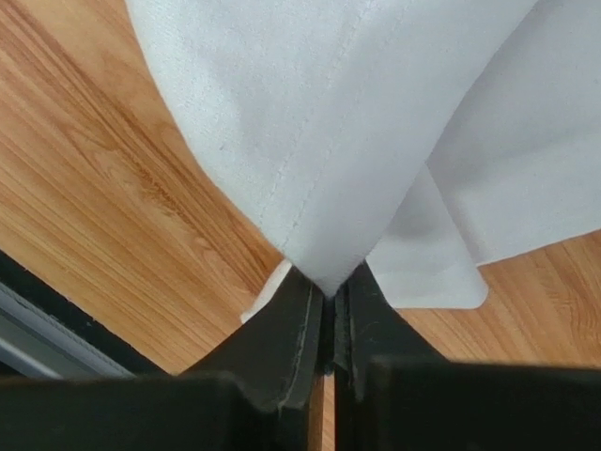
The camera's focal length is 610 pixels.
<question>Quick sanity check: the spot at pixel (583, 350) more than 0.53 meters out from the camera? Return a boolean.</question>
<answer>false</answer>
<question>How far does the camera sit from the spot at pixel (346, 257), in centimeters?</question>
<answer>12.3 centimeters</answer>
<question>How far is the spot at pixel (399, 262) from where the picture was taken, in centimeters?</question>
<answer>16.3 centimeters</answer>
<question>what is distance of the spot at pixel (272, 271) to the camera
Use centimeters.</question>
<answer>19.1 centimeters</answer>
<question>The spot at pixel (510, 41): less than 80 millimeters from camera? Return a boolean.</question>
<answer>false</answer>
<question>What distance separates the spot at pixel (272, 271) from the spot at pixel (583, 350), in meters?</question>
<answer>0.116 meters</answer>
